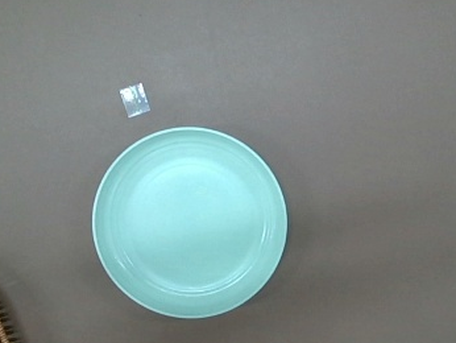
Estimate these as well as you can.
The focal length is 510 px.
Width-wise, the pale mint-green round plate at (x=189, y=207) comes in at 0.198 m.
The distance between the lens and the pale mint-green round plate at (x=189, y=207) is 0.540 m.
